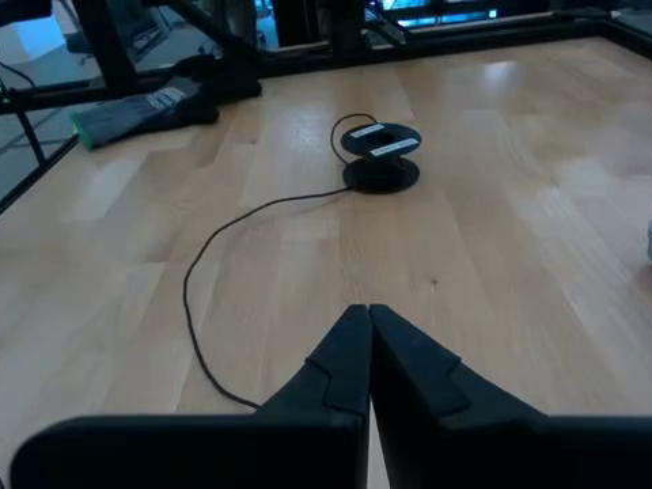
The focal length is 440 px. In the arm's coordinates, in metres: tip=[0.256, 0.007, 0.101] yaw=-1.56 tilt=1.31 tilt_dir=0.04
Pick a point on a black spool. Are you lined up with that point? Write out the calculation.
Black spool: at (381, 174)
Spot straight below the gripper: below the picture
Error right in the picture ≈ 0.024 m
Error up in the picture ≈ 0.258 m
Picture right, in the arm's axes = (cos(yaw), sin(yaw)) = (cos(-1.56), sin(-1.56)) = (0.011, -1.000)
Picture up, in the arm's axes = (-sin(yaw), cos(yaw)) = (1.000, 0.011)
Move = error right · picture right + error up · picture up = 0.024 · (0.011, -1.000) + 0.258 · (1.000, 0.011) = (0.258, -0.021) m
Goal = tip + move = (0.256, 0.007) + (0.258, -0.021) = (0.514, -0.014) m
Length of the move = √(0.258² + (-0.021)²) = 0.259 m
Lined up (within 0.02 m)? 0.259 ≥ 0.02, so no
